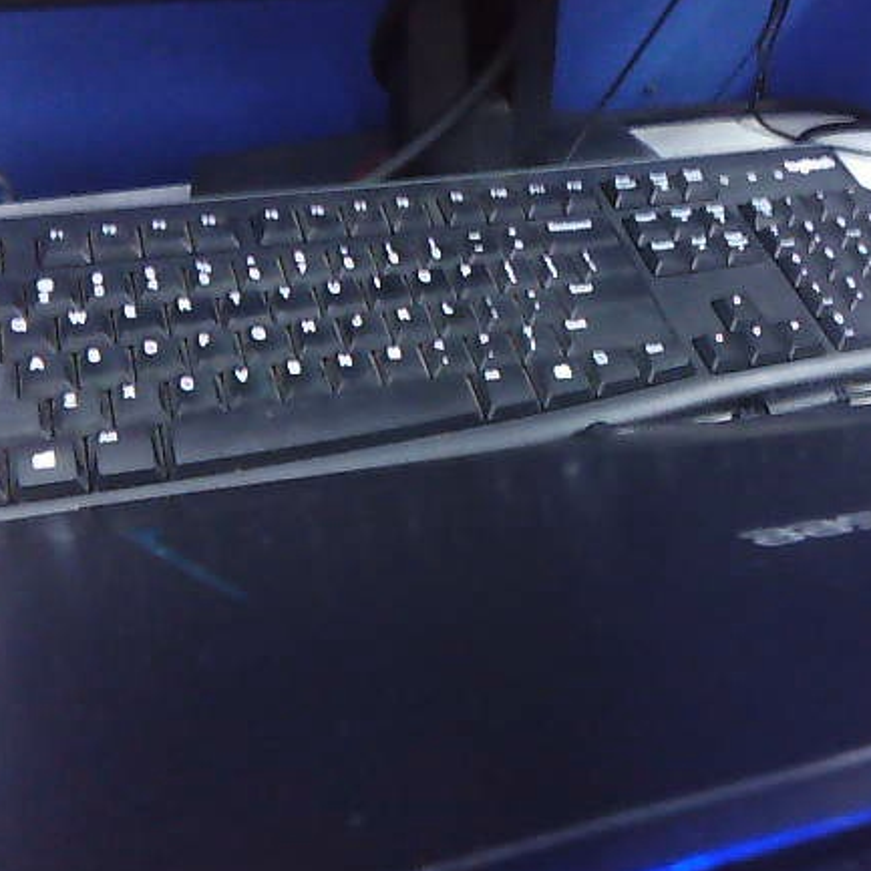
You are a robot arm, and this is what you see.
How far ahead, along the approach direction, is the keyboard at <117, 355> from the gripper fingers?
~24.3 cm.
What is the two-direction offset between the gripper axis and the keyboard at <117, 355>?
13.0 cm left and 5.9 cm down.
